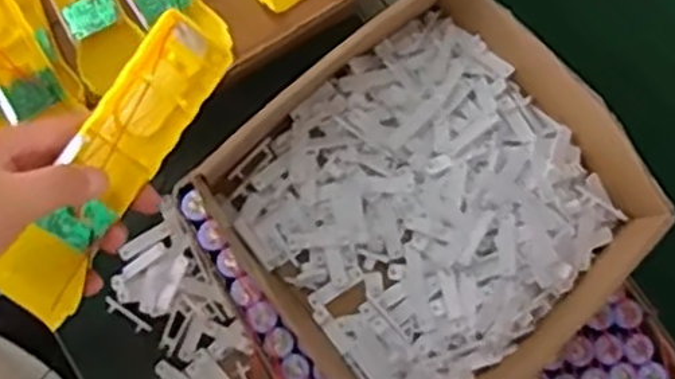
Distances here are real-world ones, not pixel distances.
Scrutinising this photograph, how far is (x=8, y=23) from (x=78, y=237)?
214 mm

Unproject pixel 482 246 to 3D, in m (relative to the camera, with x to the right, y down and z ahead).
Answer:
(0.084, 0.033, 0.523)

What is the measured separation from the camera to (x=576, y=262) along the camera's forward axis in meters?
0.53

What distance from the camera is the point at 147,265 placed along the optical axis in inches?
23.25

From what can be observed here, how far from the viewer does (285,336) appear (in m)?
0.54

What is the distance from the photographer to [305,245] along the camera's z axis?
52.7 cm

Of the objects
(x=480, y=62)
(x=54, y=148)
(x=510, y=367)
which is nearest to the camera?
(x=54, y=148)

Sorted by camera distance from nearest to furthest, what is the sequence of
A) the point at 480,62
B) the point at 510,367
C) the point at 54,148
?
the point at 54,148, the point at 510,367, the point at 480,62

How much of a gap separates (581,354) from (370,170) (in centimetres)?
17.2

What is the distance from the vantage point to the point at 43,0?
1.956 feet

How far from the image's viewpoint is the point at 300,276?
523mm

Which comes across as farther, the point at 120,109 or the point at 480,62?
the point at 480,62

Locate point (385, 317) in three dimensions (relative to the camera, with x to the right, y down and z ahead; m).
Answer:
(0.028, 0.075, 0.525)

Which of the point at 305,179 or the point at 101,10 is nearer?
the point at 305,179

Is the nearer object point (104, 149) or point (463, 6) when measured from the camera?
point (104, 149)

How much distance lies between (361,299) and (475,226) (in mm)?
80

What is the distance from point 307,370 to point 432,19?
0.23 metres

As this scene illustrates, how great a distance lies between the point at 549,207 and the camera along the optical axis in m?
0.52

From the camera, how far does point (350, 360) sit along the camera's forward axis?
0.51 meters

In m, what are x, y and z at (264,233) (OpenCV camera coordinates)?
(-0.043, 0.026, 0.523)

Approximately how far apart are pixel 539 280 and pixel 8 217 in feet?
0.98

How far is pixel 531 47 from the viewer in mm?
513

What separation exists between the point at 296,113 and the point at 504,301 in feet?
0.54
